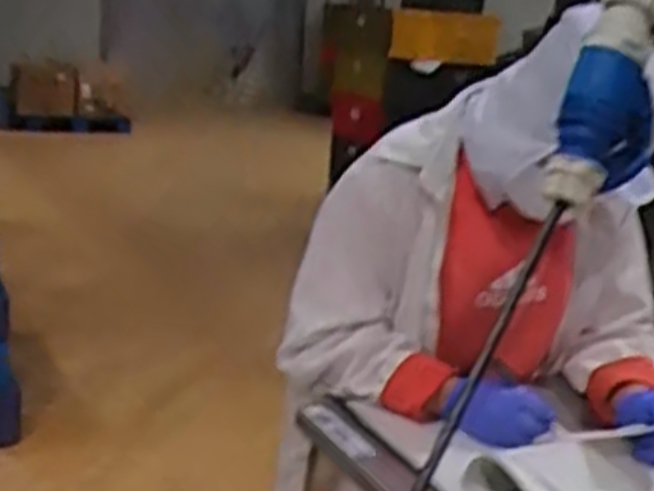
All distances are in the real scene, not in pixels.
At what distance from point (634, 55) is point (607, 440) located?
554 millimetres

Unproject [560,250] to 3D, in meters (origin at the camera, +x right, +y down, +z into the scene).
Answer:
(0.328, 0.006, 1.408)

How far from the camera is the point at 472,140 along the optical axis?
1351 mm

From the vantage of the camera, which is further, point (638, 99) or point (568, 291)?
point (568, 291)

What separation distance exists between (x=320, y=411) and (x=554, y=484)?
0.37 metres

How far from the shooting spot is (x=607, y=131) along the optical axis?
771 mm

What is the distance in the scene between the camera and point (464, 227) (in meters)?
1.36

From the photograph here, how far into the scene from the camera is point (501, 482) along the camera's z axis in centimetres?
106.7

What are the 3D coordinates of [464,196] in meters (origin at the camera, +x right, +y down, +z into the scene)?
(0.185, -0.066, 1.356)

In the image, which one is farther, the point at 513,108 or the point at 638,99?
the point at 513,108

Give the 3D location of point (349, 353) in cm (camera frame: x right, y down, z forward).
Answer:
(2.9, 14.4, 134.0)

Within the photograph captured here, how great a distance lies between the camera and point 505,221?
137.3 centimetres

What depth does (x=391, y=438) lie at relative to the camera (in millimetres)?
1286

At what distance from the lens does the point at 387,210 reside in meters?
1.35

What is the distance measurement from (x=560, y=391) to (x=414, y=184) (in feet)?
1.29

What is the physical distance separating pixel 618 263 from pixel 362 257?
39.9 cm

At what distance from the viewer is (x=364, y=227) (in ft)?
4.44

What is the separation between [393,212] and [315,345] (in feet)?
0.68

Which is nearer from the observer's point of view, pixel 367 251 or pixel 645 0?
pixel 645 0

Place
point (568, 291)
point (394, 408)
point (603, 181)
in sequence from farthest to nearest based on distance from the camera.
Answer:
point (568, 291) → point (394, 408) → point (603, 181)

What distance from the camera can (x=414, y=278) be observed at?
1367 mm

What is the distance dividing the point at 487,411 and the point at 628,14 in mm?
570

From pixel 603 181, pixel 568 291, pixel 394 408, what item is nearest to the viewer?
pixel 603 181
